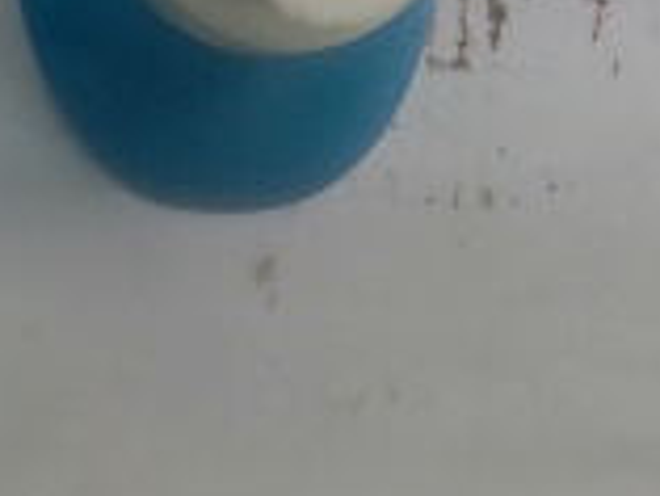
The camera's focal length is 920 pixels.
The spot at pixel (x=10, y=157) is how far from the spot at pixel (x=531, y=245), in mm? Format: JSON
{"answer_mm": 167}

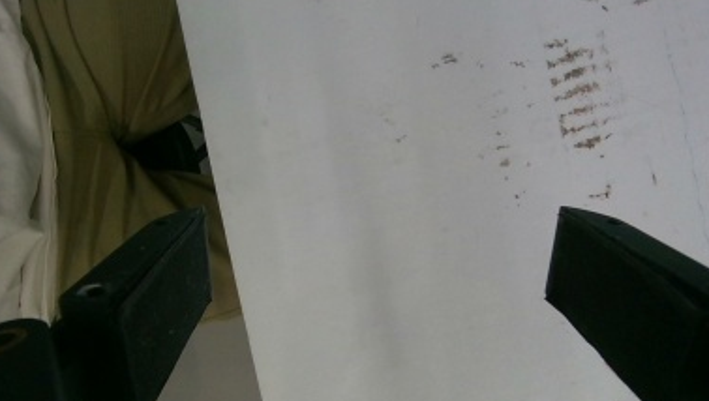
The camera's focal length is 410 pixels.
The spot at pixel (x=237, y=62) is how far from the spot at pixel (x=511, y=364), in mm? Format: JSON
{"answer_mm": 261}

